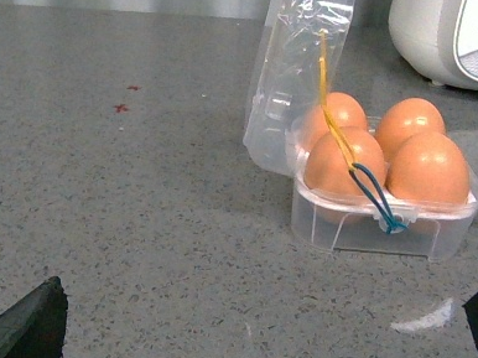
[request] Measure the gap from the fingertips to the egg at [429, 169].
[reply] 7 in.
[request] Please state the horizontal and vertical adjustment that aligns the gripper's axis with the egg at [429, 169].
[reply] 4 in right / 2 in down.
